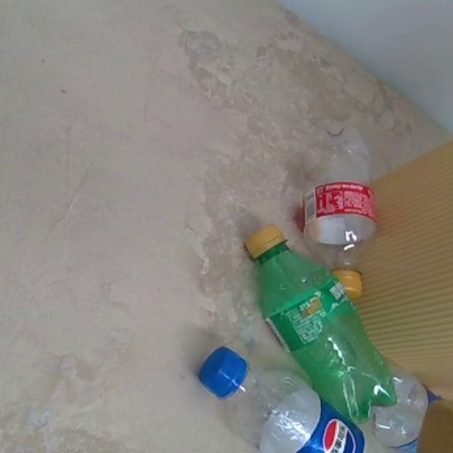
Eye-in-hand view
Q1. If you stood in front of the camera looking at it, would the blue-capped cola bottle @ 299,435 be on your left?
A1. yes

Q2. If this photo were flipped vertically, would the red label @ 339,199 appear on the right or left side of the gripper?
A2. right

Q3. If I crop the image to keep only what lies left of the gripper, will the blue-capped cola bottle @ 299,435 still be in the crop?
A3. no

